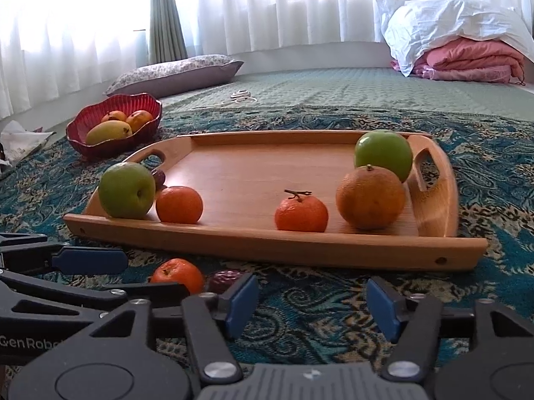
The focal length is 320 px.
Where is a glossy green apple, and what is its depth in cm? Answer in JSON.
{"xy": [379, 147], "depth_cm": 27.9}
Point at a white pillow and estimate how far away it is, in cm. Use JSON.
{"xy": [421, 26], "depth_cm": 114.3}
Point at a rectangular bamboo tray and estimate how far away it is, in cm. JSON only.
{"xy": [241, 174], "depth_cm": 34.8}
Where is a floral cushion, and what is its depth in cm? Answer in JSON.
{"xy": [201, 71], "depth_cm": 128.8}
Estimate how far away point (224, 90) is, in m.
1.138
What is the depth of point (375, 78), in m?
1.179
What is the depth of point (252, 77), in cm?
146.6
